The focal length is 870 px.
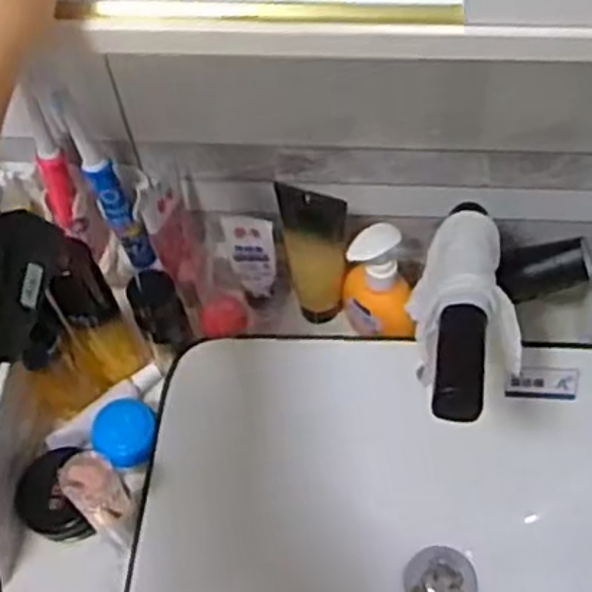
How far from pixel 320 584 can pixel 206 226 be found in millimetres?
310

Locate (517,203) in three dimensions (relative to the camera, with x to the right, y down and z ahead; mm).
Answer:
(191, -79, 741)

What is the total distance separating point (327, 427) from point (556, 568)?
0.217m

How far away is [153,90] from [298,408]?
0.282 metres

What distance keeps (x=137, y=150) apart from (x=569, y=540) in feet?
1.516

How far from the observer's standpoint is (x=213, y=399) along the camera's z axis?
2.296ft

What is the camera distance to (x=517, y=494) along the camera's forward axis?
2.325 ft

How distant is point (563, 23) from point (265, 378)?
40.1 centimetres

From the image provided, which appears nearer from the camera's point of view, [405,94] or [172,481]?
[172,481]

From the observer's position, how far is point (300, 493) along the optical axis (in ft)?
2.347

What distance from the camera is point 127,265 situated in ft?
2.500

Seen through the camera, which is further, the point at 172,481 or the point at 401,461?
the point at 401,461

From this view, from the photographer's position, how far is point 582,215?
0.704 m

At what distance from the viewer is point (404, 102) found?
73.9cm

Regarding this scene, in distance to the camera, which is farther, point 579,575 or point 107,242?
point 107,242

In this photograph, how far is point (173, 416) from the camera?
0.679m

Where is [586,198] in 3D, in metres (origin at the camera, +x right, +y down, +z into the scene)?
(0.239, -0.080, 0.704)

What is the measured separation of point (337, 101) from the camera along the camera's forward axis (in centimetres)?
75.6

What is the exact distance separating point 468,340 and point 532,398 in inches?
8.28

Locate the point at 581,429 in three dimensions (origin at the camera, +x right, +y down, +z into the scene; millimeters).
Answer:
(233, 109, 697)

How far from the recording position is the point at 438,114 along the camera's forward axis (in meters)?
0.732
